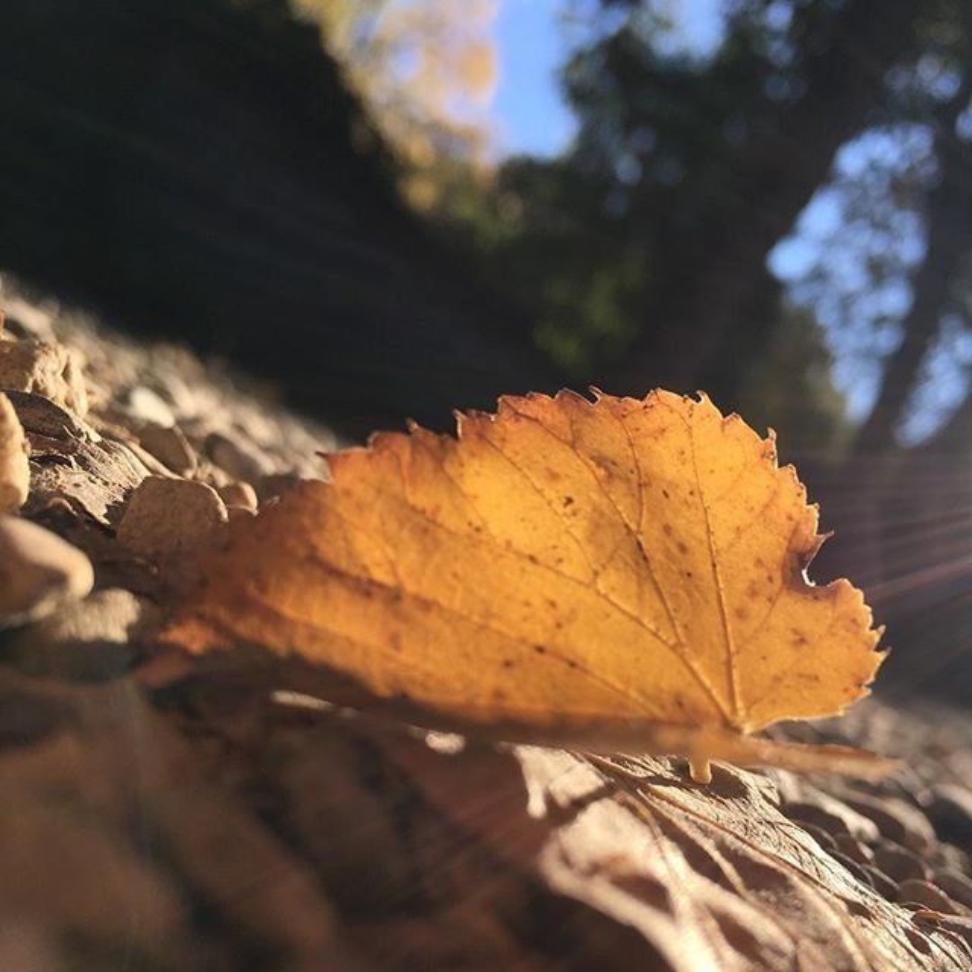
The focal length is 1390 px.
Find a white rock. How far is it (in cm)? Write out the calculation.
Location: (85, 637)
Opposite edges: (15, 661), (158, 611)
Size in pixels = √((158 - 15)² + (661 - 611)²) = 151 px
True size ≈ 1.3 cm
Distance from the camera = focal length · true size / size in pixels = 1390 · 1.3 / 151 = 12.0 cm
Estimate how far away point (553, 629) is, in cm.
12.6
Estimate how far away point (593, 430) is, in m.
0.136
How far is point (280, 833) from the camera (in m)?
0.109
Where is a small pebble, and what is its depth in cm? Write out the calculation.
Location: (170, 517)
Opposite edges: (119, 530), (224, 503)
Size in pixels = √((224 - 119)² + (530 - 503)²) = 108 px
True size ≈ 1.1 cm
Distance from the camera = focal length · true size / size in pixels = 1390 · 1.1 / 108 = 14.2 cm
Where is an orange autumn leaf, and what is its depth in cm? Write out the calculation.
Location: (558, 579)
Opposite edges: (217, 555), (867, 609)
Size in pixels = √((867 - 217)² + (609 - 555)²) = 652 px
True size ≈ 6.1 cm
Distance from the camera = focal length · true size / size in pixels = 1390 · 6.1 / 652 = 13.0 cm
